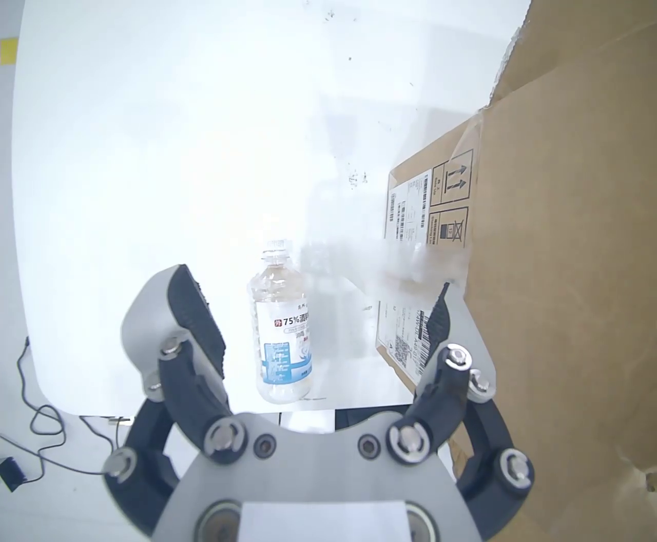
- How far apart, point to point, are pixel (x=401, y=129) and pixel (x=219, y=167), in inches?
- They're about 9.0 in apart.
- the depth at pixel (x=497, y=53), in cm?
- Approximately 30.4 cm.
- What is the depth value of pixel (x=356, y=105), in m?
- Estimated at 0.290 m.
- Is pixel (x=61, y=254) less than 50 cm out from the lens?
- Yes
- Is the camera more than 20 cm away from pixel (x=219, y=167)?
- Yes
